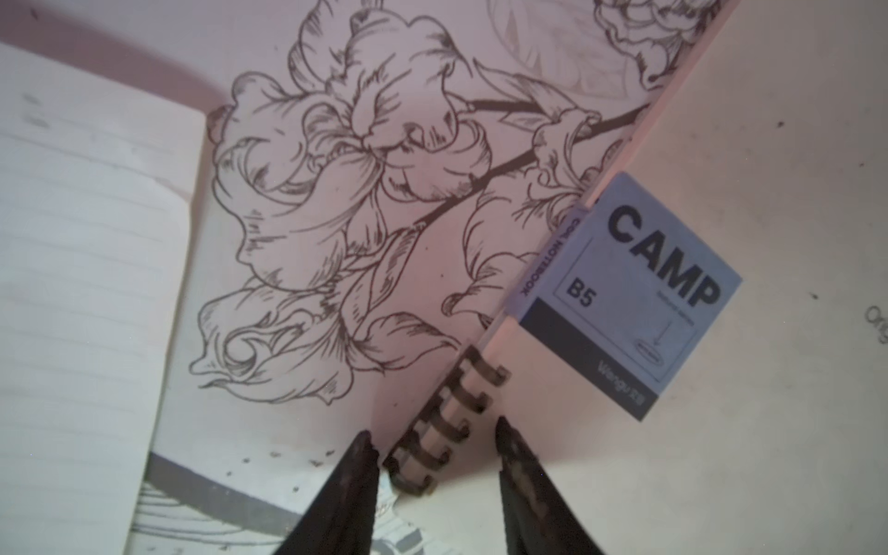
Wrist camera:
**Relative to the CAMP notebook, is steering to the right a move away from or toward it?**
toward

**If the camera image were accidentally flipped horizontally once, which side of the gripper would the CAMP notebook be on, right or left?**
left

